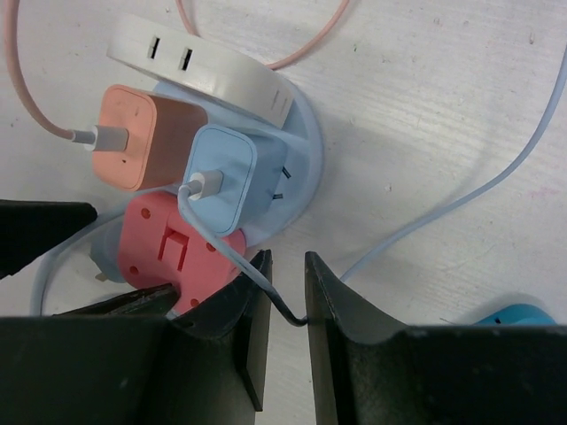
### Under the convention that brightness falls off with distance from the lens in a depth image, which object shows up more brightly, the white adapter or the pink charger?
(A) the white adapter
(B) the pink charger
A

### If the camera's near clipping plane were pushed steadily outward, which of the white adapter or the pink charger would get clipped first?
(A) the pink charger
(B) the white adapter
B

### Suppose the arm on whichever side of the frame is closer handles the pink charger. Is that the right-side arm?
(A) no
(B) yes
A

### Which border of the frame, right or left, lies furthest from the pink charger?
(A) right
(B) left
A

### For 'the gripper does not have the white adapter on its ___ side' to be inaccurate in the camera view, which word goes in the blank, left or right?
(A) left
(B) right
A

